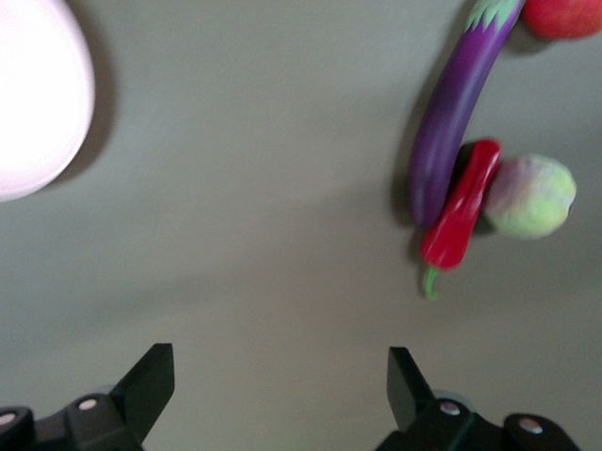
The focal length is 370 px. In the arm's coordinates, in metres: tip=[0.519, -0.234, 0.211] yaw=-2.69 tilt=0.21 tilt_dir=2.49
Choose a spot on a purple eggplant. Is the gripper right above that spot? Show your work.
Purple eggplant: pixel (492, 19)
Going straight down, the gripper lands at: (273, 234)
Gap right in the image ≈ 0.187 m
Gap up in the image ≈ 0.189 m
Image right, in the arm's axes = (cos(yaw), sin(yaw)) = (cos(-2.69), sin(-2.69)) = (-0.900, -0.436)
Image up, in the arm's axes = (-sin(yaw), cos(yaw)) = (0.436, -0.900)
Move = gap right * image right + gap up * image up = 0.187 * (-0.900, -0.436) + 0.189 * (0.436, -0.900) = (-0.086, -0.252) m
Goal = tip + move = (0.519, -0.234) + (-0.086, -0.252) = (0.433, -0.486) m
Length of the move = sqrt((-0.086)^2 + (-0.252)^2) = 0.266 m
Lined up (within 0.02 m)? 0.266 >= 0.02, so no
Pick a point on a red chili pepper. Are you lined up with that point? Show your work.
Red chili pepper: pixel (444, 244)
Going straight down, the gripper lands at: (273, 234)
Gap right in the image ≈ 0.171 m
Gap up in the image ≈ -0.012 m
Image right, in the arm's axes = (cos(yaw), sin(yaw)) = (cos(-2.69), sin(-2.69)) = (-0.900, -0.436)
Image up, in the arm's axes = (-sin(yaw), cos(yaw)) = (0.436, -0.900)
Move = gap right * image right + gap up * image up = 0.171 * (-0.900, -0.436) + (-0.012) * (0.436, -0.900) = (-0.159, -0.064) m
Goal = tip + move = (0.519, -0.234) + (-0.159, -0.064) = (0.360, -0.298) m
Length of the move = sqrt((-0.159)^2 + (-0.064)^2) = 0.171 m
Lined up (within 0.02 m)? 0.171 >= 0.02, so no
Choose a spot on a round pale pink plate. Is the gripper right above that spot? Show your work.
Round pale pink plate: pixel (47, 75)
Going straight down, the gripper lands at: (273, 234)
Gap right in the image ≈ -0.182 m
Gap up in the image ≈ 0.150 m
Image right, in the arm's axes = (cos(yaw), sin(yaw)) = (cos(-2.69), sin(-2.69)) = (-0.900, -0.436)
Image up, in the arm's axes = (-sin(yaw), cos(yaw)) = (0.436, -0.900)
Move = gap right * image right + gap up * image up = -0.182 * (-0.900, -0.436) + 0.150 * (0.436, -0.900) = (0.229, -0.056) m
Goal = tip + move = (0.519, -0.234) + (0.229, -0.056) = (0.748, -0.290) m
Length of the move = sqrt(0.229^2 + (-0.056)^2) = 0.236 m
Lined up (within 0.02 m)? 0.236 >= 0.02, so no
